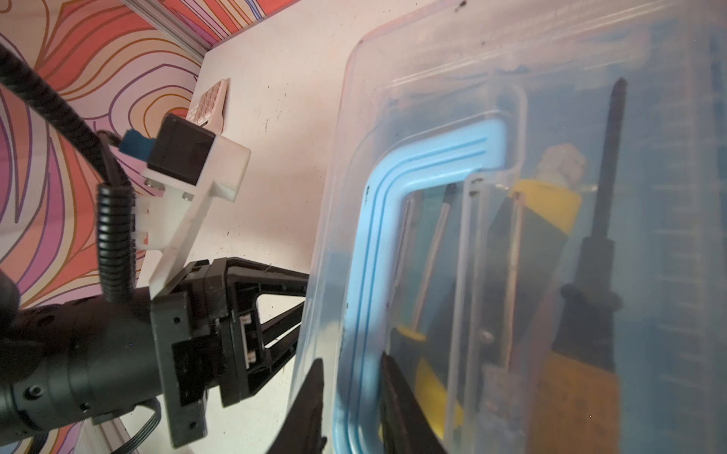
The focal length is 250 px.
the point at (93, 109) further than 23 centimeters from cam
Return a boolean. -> true
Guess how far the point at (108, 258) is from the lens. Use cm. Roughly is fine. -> roughly 10 centimeters
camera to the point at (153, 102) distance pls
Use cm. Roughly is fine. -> roughly 57 centimeters
